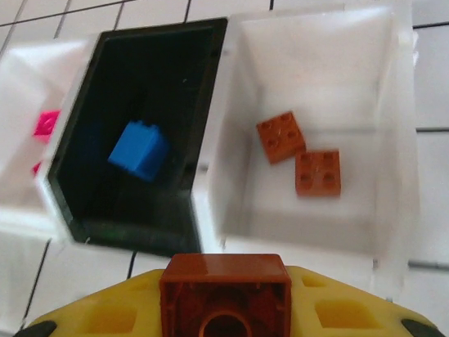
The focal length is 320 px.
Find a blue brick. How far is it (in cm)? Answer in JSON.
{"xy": [140, 151], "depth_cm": 27.7}
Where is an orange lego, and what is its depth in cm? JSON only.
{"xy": [280, 133], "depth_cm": 25.2}
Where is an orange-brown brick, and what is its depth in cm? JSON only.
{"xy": [318, 170], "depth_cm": 23.4}
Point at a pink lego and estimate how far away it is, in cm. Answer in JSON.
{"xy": [47, 119], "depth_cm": 34.8}
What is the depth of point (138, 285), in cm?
7.9
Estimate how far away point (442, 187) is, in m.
0.224
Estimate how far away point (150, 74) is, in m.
0.311
